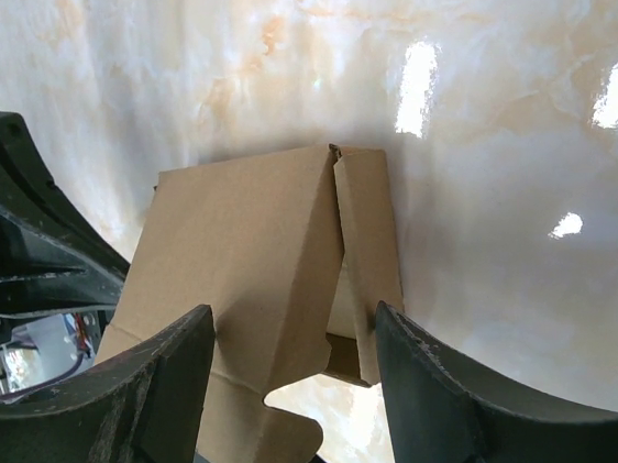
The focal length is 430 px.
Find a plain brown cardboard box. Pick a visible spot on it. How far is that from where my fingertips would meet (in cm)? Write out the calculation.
Where the fingertips would meet: pixel (294, 314), depth ≈ 14.9 cm
Plain brown cardboard box: pixel (243, 235), depth ≈ 15.8 cm
Forward = object depth − fingertip depth = 15.8 − 14.9 = 0.9 cm
Right of the fingertips ≈ -1.9 cm
Down from the fingertips ≈ -2.7 cm
Distance = √(forward² + right² + down²) = √(0.9² + (-1.9)² + (-2.7)²) = 3.4 cm
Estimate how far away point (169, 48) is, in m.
0.23
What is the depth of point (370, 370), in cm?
14.8
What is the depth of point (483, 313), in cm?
14.6
